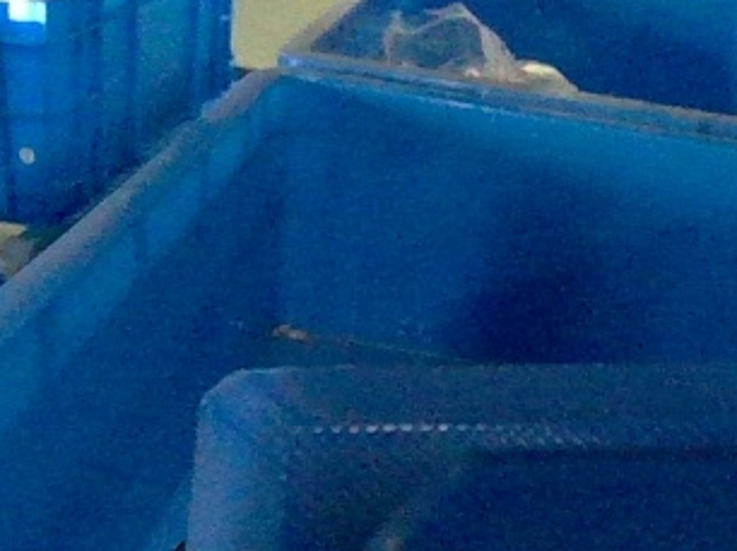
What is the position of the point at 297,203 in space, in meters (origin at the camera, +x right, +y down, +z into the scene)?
(-0.038, -0.040, 0.545)

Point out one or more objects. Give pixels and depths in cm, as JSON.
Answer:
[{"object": "empty blue bin", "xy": [352, 224], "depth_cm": 54.4}]

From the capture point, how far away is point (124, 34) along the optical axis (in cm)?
73.3

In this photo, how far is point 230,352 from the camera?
1.612ft

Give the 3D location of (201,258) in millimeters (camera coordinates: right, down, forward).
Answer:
(-71, -7, 422)

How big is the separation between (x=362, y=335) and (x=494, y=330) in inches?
3.04

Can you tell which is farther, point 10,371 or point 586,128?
point 586,128

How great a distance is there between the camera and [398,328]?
563mm

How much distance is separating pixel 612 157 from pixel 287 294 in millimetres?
199

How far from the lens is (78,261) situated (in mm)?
304

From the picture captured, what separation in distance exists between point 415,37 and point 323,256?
29.1 centimetres

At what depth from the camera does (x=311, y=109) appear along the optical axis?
1.711ft

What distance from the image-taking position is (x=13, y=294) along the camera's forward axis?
0.28m

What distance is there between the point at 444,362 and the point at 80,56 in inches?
12.72

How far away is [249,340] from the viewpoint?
1.720 ft

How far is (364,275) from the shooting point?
55.4 centimetres
